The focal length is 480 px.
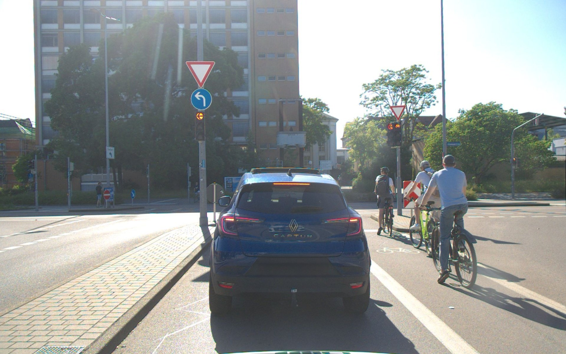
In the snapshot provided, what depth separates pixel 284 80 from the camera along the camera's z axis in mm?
79779

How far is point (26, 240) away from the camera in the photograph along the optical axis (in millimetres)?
12856

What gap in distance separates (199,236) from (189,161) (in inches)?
1668

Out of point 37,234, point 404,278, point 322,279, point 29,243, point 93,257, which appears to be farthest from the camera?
point 37,234

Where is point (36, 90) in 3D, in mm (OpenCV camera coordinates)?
(-40957, -12941, 77527)

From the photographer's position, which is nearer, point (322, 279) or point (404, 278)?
point (322, 279)

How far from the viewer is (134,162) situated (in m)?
50.3

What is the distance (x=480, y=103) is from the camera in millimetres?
46672

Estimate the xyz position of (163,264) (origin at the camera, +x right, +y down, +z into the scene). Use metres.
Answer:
(-2.01, 1.39, 7.71)

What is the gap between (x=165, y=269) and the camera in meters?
7.24

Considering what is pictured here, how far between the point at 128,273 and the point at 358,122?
7445 centimetres

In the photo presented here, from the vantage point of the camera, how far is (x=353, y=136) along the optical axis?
76.1m

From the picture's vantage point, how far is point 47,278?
24.0 ft

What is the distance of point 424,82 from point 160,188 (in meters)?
39.7

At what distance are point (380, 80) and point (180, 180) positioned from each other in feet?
100

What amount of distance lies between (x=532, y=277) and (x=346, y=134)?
7254 cm

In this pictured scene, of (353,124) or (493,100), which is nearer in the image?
(493,100)

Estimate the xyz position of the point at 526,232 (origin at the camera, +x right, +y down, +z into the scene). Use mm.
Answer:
(6407, 1499, 12771)

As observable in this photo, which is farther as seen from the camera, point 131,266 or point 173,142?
point 173,142

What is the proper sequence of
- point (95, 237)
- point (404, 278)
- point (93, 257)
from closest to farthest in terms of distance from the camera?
point (404, 278)
point (93, 257)
point (95, 237)

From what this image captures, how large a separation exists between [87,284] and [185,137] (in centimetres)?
4759

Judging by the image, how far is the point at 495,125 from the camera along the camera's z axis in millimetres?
42523

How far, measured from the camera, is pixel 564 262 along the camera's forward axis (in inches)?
341
